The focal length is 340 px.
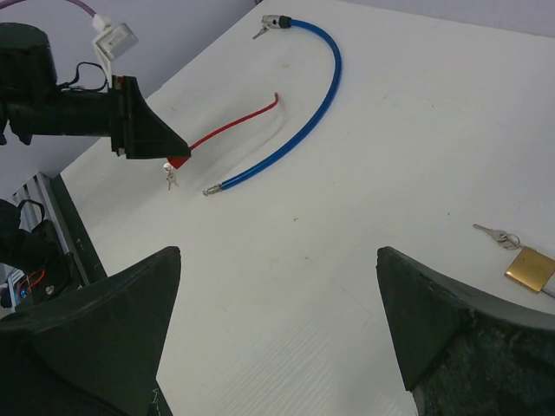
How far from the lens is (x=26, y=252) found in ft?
1.850

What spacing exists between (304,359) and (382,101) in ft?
1.271

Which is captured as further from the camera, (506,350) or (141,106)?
(141,106)

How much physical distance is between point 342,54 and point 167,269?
1.975 feet

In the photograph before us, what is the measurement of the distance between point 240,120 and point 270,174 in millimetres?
153

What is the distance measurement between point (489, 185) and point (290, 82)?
39.0 cm

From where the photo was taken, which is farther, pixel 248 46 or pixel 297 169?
pixel 248 46

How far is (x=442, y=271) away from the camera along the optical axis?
36.0 cm

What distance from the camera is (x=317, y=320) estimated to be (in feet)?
1.251

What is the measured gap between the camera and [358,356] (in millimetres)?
346

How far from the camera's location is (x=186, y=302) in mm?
459

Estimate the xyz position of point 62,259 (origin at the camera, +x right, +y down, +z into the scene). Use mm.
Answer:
(-381, 84, 589)

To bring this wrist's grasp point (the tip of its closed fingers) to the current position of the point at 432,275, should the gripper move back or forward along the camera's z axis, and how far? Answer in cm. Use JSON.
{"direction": "back", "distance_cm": 4.3}

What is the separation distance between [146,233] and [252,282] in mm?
231

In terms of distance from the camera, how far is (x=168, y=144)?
45.8cm

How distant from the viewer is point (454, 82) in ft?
1.605

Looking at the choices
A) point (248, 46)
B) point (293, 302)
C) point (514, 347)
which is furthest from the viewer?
point (248, 46)

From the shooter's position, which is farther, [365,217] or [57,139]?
[57,139]

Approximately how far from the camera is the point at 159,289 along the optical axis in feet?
0.400

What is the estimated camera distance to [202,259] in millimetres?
487

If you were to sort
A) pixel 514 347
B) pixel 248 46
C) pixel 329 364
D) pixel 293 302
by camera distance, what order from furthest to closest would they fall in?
pixel 248 46
pixel 293 302
pixel 329 364
pixel 514 347

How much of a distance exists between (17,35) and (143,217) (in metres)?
0.309

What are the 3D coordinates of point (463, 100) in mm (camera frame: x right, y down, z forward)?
(254, -156, 467)

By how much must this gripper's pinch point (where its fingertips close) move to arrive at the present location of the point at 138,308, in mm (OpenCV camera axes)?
(-43, 11, -45)

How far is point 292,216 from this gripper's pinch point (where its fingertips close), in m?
0.321

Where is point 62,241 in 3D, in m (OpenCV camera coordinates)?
(-0.404, 0.054, 0.621)

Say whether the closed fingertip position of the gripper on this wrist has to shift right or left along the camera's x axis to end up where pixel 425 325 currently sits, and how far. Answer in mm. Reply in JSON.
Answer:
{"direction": "right", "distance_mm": 44}
